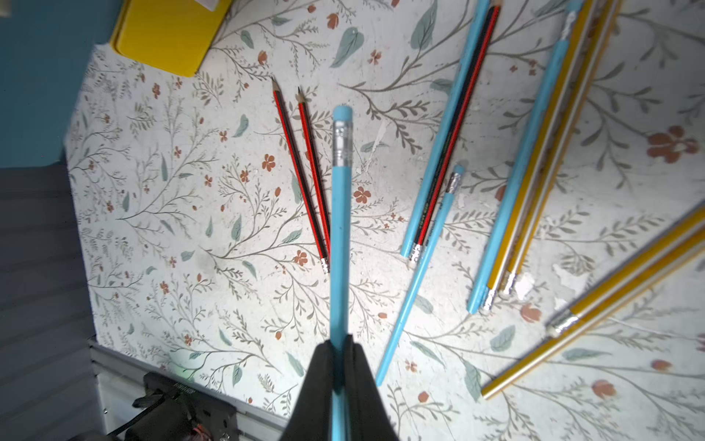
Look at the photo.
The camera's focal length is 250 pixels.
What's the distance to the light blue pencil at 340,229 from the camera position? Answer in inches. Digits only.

3.4

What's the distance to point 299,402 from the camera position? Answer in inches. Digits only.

2.6

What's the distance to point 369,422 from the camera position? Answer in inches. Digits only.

2.4

